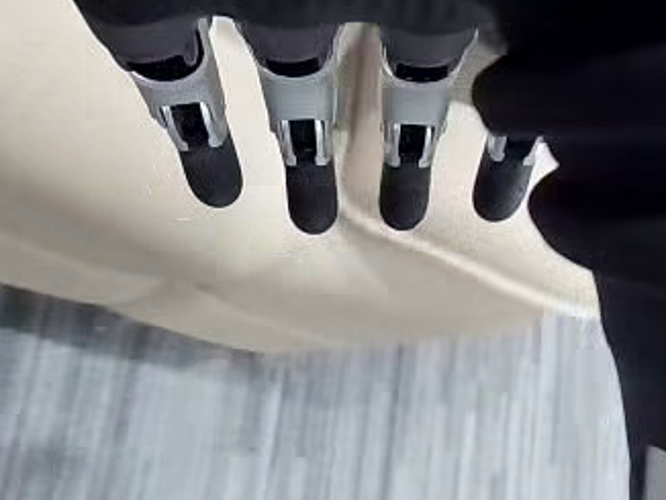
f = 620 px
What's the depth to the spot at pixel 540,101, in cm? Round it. 6
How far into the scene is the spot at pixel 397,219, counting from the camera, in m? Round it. 0.20
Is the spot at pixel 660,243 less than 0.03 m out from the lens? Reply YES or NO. NO
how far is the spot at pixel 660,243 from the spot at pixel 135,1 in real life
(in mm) 77
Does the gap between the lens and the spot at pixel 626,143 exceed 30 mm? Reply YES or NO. YES
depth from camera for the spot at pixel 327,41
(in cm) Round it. 14
